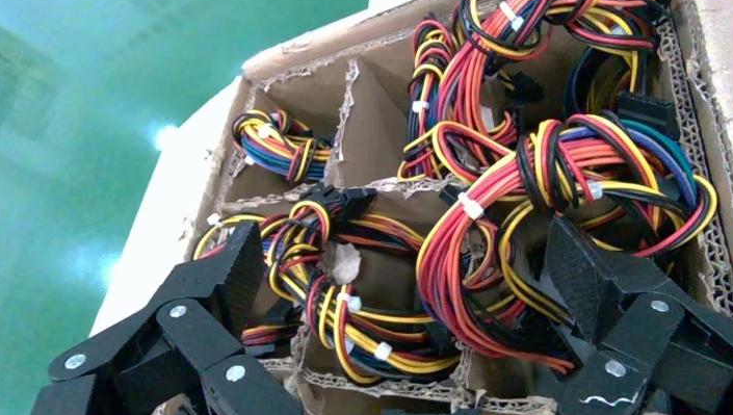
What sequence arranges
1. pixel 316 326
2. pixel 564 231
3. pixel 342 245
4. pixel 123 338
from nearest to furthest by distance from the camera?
pixel 123 338 → pixel 564 231 → pixel 316 326 → pixel 342 245

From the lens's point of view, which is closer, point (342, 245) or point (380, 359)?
point (380, 359)

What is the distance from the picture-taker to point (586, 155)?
146mm

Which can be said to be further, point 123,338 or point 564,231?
point 564,231

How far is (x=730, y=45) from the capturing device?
0.162 metres

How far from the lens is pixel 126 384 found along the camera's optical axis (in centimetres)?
9.9

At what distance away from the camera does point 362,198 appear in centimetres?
22.8

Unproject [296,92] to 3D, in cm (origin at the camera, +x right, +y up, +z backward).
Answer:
(-4.9, 8.1, -31.8)

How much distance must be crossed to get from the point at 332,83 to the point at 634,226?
0.685 ft

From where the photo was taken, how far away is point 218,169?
28.8 centimetres

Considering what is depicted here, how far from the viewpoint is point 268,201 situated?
0.864 feet

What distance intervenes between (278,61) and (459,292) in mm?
218

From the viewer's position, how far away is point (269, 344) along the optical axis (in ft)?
0.843

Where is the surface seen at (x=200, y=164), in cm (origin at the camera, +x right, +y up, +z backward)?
(-11.0, 2.8, -30.0)

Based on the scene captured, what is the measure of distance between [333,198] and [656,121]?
0.143 metres

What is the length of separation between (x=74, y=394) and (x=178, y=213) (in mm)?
221

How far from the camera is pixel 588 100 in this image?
0.245m

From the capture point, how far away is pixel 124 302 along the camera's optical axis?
0.988 ft

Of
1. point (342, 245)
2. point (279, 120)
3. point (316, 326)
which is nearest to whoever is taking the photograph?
point (316, 326)

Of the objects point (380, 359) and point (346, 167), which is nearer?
point (380, 359)

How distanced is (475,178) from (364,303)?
0.102 m

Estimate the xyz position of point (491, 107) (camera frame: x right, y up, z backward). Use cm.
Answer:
(6.3, 5.1, -22.8)

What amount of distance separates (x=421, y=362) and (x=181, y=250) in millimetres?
162
